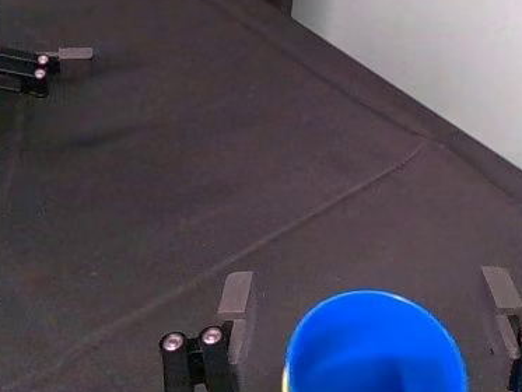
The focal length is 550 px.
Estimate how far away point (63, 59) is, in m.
0.311
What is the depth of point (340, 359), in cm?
23.4
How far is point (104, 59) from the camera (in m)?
0.498
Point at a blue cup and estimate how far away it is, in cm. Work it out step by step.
Position in the image: (368, 345)
Opposite edges: (287, 353), (456, 346)
Size in the image = √((456 - 287)² + (353 - 346)²) = 169 px
Actual size ≈ 6.7 cm
Depth = focal length × actual size / size in the image = 550 × 6.7 / 169 = 21.8 cm
